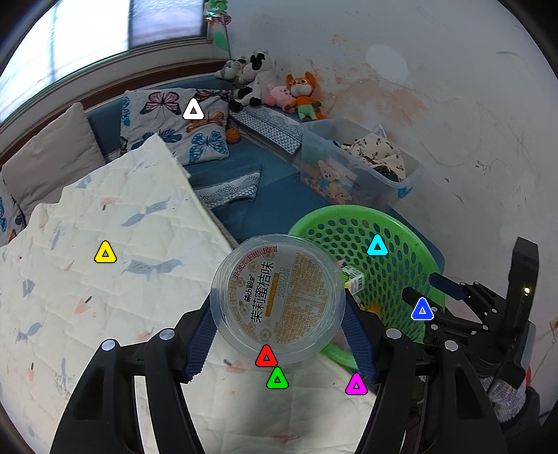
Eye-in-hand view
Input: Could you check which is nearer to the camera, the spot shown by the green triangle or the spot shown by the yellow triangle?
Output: spot shown by the green triangle
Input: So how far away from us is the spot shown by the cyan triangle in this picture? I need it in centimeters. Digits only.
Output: 38.7
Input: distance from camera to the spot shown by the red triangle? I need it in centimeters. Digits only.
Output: 10.6
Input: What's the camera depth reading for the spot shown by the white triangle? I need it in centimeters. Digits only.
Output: 88.8
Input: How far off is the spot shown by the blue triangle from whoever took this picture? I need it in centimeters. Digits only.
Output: 16.9
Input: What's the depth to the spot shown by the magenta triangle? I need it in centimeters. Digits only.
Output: 18.6
